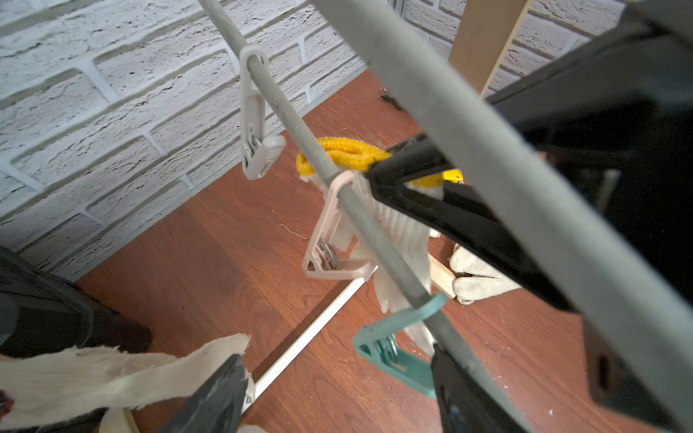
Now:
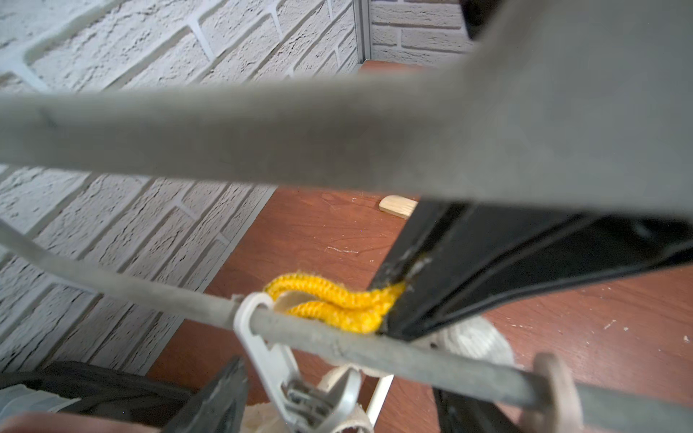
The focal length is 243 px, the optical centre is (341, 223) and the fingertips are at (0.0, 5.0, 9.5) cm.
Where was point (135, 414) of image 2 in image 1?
[25, 313]
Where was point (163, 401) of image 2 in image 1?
[65, 309]
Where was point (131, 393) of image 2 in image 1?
[38, 293]
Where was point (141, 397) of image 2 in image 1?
[44, 300]
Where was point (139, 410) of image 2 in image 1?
[31, 310]
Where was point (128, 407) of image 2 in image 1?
[22, 304]
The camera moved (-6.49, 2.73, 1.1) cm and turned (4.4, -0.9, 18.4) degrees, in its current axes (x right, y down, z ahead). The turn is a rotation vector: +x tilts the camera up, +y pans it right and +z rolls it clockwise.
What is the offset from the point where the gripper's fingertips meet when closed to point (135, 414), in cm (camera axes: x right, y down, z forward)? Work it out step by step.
In image 1: (25, 313)
Lens distortion: small
With the camera's turn undone = (25, 313) rotated by (-4.4, 0.9, -18.4) degrees = (69, 431)
Shift in x = 69 − 135 = -66 px
Pixels from centre = 69 − 341 = -272 px
Depth = (focal length × move right − pixels from centre × move ahead) ÷ shift = (243 × (-6.49) − (-272) × 1.1) ÷ (-66) = (-1577.07 − (-299.2)) ÷ (-66) = -1277.87 ÷ (-66) = 19.4 cm
Right of the camera ≈ -16.5 cm
Down from the camera ≈ 14.3 cm
Offset = (right, down, depth) − fingertips = (-16.5, 14.3, 19.4) − (0.0, 5.0, 9.5) = (-16.5, 9.3, 9.9) cm
If I closed now, would that point be between the fingertips? no
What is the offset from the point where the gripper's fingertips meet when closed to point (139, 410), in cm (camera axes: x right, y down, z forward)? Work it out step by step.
In image 1: (31, 310)
Lens distortion: small
With the camera's turn undone = (31, 310) rotated by (-4.4, 0.9, -18.4) degrees = (74, 426)
Shift in x = 74 − 139 = -65 px
Pixels from centre = 74 − 341 = -267 px
Depth = (focal length × move right − pixels from centre × move ahead) ÷ shift = (243 × (-6.49) − (-267) × 1.1) ÷ (-65) = (-1577.07 − (-293.7)) ÷ (-65) = -1283.37 ÷ (-65) = 19.7 cm
Right of the camera ≈ -16.4 cm
Down from the camera ≈ 14.2 cm
Offset = (right, down, depth) − fingertips = (-16.4, 14.2, 19.7) − (0.0, 5.0, 9.5) = (-16.4, 9.2, 10.2) cm
If I closed now, would that point be between the fingertips? no
